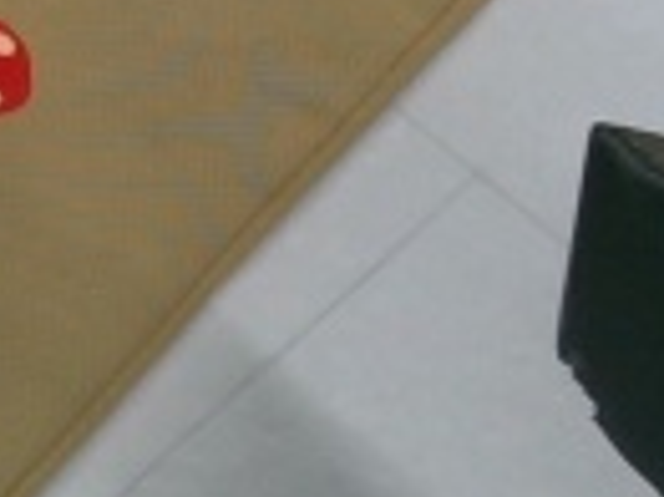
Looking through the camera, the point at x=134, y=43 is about 17 cm away.
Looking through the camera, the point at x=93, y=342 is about 15 cm away.
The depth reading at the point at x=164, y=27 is 17 cm.
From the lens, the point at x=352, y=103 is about 17 cm away.
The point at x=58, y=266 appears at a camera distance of 15 cm.
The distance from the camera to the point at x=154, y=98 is 17 cm.
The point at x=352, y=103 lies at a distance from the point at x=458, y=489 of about 6 cm.
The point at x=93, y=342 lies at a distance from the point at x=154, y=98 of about 4 cm.
